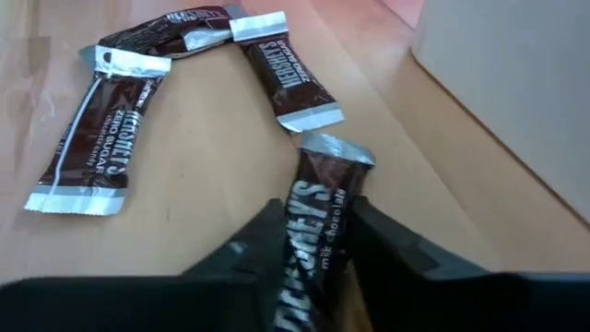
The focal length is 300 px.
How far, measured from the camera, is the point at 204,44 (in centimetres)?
12.2

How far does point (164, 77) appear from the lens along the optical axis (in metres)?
0.113

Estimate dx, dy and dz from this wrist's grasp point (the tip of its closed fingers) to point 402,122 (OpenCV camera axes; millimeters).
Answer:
(31, -34, 3)

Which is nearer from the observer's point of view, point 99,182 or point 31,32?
point 99,182

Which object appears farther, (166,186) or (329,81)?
(329,81)

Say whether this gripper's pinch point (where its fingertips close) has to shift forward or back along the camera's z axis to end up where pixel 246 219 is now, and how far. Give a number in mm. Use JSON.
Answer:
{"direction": "back", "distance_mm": 20}

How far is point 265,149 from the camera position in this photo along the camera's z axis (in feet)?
0.335

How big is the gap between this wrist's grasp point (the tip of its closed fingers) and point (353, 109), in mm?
42

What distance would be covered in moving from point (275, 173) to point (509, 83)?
0.109m

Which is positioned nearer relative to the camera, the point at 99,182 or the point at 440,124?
the point at 99,182

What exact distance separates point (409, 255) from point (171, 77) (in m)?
0.103

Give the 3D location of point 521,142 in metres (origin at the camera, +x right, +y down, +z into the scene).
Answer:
(0.098, -0.009, 0.127)

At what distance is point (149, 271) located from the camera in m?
0.081

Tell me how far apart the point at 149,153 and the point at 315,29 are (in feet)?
0.302

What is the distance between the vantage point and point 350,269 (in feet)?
0.285

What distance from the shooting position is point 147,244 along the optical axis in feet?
0.270

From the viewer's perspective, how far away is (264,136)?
0.105 meters

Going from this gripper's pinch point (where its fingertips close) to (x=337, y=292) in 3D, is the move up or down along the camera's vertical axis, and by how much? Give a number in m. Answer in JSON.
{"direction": "down", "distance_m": 0.017}

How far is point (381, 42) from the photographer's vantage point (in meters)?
0.137

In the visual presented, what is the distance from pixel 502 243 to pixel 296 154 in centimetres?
7.0

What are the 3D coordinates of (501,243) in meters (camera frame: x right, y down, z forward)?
(0.064, 0.025, 0.091)

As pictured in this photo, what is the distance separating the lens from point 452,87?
147mm

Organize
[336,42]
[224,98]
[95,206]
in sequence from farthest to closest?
[336,42] > [224,98] > [95,206]

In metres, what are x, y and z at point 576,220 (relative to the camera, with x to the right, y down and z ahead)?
(0.094, 0.019, 0.098)

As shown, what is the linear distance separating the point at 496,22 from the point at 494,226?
0.085 m

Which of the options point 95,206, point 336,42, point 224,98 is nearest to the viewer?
point 95,206

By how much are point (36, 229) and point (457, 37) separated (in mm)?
178
